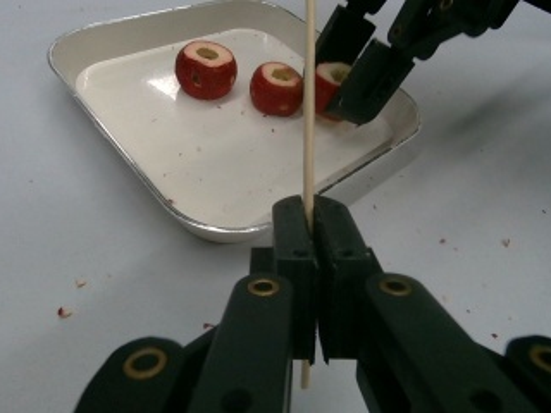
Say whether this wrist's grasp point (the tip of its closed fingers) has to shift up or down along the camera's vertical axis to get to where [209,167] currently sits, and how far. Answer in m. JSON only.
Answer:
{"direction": "up", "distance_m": 0.025}

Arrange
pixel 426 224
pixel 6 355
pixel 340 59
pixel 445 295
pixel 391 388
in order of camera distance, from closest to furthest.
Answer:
pixel 391 388 < pixel 6 355 < pixel 445 295 < pixel 426 224 < pixel 340 59

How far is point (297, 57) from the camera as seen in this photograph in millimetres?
242

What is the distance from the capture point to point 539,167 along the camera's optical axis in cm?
22.3

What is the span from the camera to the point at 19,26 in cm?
21.1

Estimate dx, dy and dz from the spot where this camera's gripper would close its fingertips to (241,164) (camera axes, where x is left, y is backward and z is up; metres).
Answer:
(0.023, -0.060, 0.027)

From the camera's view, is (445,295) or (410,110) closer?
(445,295)

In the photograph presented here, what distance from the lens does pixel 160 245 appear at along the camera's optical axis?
5.61 inches

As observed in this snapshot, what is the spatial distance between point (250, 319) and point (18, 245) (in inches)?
4.44

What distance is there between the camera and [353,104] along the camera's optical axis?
175 millimetres

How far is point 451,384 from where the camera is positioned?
0.156 ft

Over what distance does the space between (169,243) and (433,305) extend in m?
0.105

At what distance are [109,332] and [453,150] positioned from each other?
199mm

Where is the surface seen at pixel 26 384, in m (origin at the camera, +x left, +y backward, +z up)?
(0.072, -0.106, -0.052)

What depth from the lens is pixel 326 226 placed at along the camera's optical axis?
87 millimetres

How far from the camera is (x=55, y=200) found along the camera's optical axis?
145 millimetres

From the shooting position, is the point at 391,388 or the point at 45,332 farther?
the point at 45,332

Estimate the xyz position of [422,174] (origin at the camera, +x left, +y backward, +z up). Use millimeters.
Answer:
(-77, -198, 17)

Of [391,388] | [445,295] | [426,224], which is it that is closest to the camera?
[391,388]

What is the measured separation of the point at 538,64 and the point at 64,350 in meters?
0.384

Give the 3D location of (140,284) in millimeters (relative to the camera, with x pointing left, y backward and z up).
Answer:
(48, -131, -28)

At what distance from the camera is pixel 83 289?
0.126 metres

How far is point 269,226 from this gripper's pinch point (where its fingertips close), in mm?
25

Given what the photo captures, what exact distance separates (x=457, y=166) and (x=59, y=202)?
0.649 ft

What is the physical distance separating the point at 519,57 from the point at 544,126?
9.7cm

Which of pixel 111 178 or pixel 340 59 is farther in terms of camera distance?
pixel 340 59

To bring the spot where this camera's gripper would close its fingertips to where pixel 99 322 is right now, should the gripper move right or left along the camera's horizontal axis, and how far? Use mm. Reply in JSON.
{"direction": "left", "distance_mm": 65}
